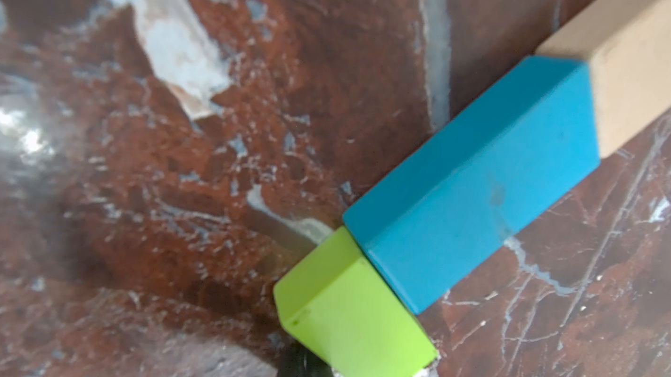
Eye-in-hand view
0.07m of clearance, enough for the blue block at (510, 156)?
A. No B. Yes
B

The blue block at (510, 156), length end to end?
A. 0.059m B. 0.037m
A

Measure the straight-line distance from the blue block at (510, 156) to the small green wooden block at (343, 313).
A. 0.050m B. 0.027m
A

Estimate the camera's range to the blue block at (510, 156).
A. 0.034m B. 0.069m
B

